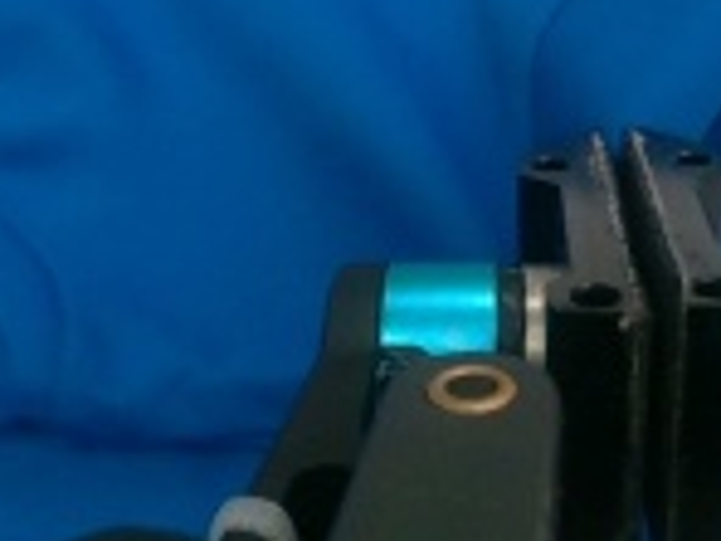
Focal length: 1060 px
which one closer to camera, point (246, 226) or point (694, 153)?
point (694, 153)
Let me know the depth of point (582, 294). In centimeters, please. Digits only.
8.5
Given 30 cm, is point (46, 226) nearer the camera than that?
yep
